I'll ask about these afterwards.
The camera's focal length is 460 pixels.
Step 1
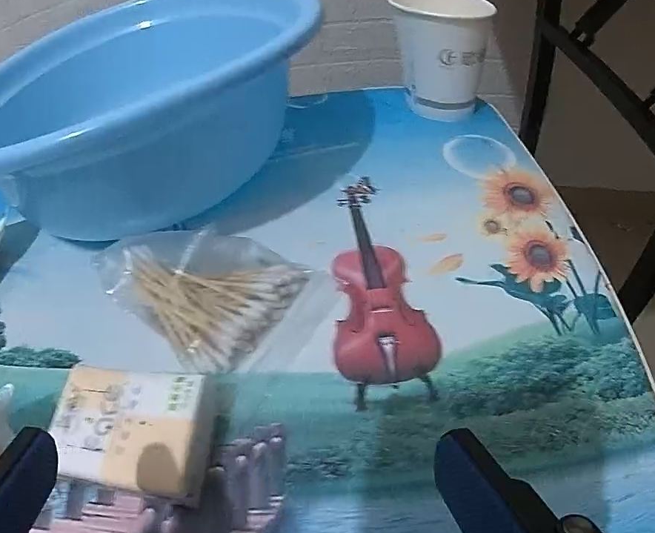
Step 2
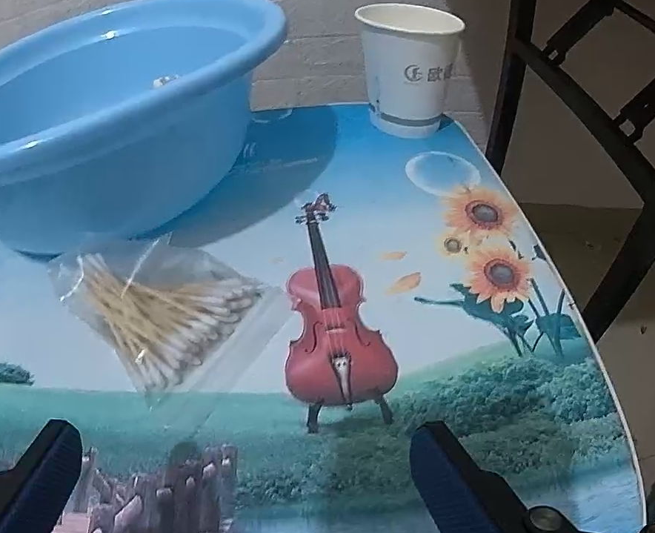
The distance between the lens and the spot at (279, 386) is 7 inches.
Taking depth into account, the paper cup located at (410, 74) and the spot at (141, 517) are 11 inches apart.
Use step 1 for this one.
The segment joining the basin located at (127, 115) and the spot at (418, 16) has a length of 8 inches.
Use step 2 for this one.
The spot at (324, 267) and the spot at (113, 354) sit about 4 inches from each other.
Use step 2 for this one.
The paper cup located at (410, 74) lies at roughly 11 inches from the camera.
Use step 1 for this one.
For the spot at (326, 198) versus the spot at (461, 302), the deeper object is the spot at (326, 198).
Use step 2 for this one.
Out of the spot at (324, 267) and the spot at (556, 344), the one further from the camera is the spot at (324, 267).
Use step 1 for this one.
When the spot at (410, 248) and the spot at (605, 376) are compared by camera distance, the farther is the spot at (410, 248).
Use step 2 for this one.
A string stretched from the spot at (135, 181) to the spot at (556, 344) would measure 8 inches.
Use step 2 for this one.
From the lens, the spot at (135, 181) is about 8 inches away.
